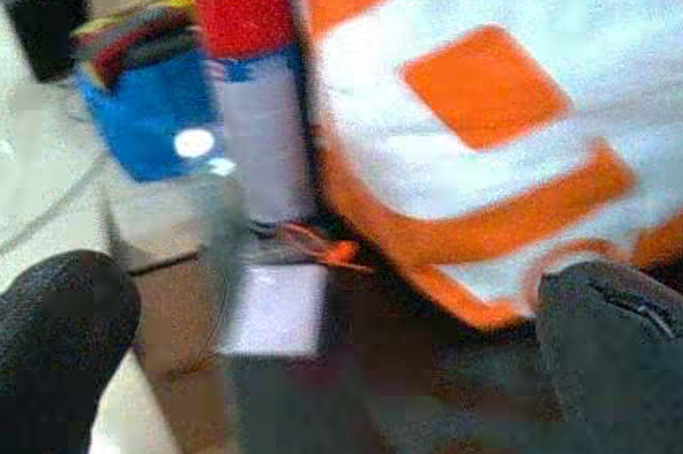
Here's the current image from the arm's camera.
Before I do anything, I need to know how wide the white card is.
about 2.6 inches
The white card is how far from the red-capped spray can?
about 5.8 inches
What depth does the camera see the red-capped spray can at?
about 17.1 inches
